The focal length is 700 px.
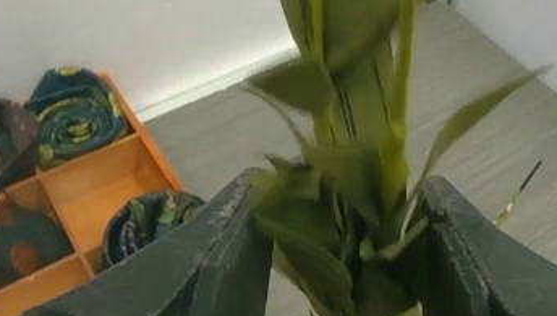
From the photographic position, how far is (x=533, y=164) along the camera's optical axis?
63.5 centimetres

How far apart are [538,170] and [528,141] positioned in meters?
0.035

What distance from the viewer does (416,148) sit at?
0.650m

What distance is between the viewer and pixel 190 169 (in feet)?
2.085

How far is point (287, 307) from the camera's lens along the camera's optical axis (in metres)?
0.546

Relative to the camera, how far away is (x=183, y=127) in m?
0.668

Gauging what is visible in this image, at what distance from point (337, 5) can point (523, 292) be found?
5.8 cm

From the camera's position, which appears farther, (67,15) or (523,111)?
(523,111)

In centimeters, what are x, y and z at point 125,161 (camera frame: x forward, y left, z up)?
(59.3, 12.4, -0.2)

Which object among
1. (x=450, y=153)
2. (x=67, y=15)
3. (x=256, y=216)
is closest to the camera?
(x=256, y=216)

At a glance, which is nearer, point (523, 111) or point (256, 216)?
point (256, 216)

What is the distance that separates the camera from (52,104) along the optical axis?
605 millimetres

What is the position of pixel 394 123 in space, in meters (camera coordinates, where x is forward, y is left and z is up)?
(0.122, -0.021, 0.006)

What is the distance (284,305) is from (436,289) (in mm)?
442

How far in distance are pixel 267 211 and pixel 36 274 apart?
41.8 centimetres

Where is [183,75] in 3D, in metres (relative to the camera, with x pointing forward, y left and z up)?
(0.694, 0.090, 0.082)

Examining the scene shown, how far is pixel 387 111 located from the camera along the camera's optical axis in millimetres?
121

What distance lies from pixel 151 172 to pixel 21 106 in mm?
116

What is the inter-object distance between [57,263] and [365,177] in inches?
17.01

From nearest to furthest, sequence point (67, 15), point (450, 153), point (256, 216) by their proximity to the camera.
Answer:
point (256, 216) → point (67, 15) → point (450, 153)

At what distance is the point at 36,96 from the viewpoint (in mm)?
611

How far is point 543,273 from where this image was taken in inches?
3.47
